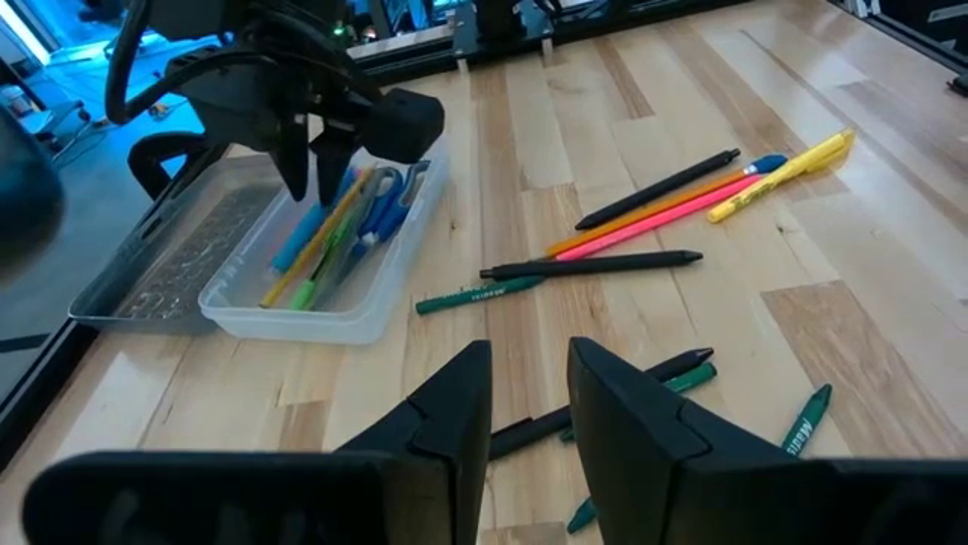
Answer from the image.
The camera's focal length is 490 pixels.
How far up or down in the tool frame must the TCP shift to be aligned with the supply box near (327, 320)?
Down: 7.1 centimetres

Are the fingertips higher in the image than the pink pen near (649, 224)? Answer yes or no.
No

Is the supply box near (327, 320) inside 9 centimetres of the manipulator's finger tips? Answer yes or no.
No

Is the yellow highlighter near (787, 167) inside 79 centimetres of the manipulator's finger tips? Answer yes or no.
Yes

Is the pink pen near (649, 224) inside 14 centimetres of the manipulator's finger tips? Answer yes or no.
No

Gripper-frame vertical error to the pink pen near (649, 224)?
Down: 2.6 centimetres

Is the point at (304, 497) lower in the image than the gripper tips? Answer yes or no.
Yes

